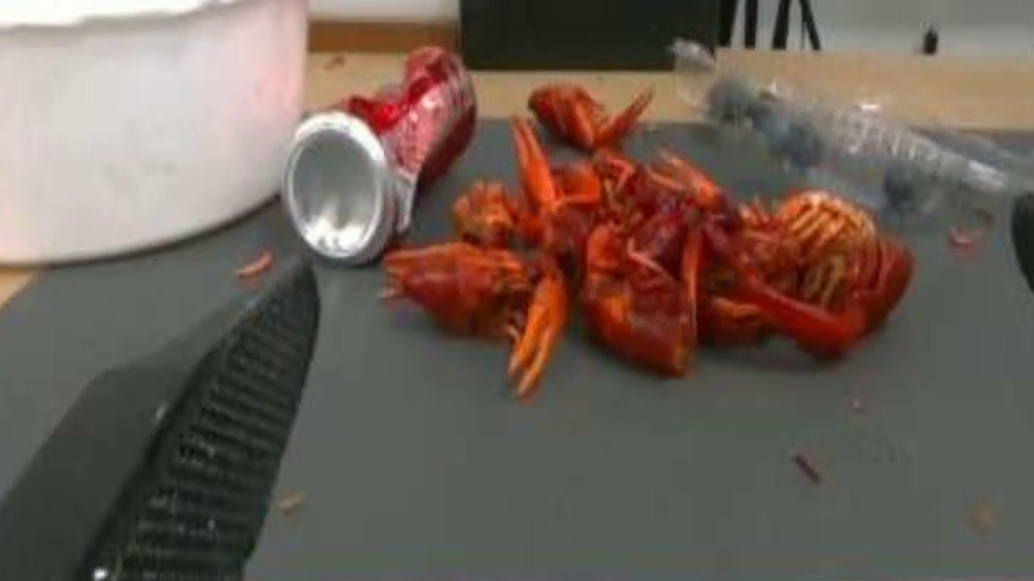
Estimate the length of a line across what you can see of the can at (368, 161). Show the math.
Actual span ≈ 12.6 cm
Edges: (297, 233), (463, 68)
Apparent span = √((463 − 297)² + (233 − 68)²) = 234 px
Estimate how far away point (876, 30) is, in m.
2.842
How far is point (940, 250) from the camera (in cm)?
43.3
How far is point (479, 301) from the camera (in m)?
0.337
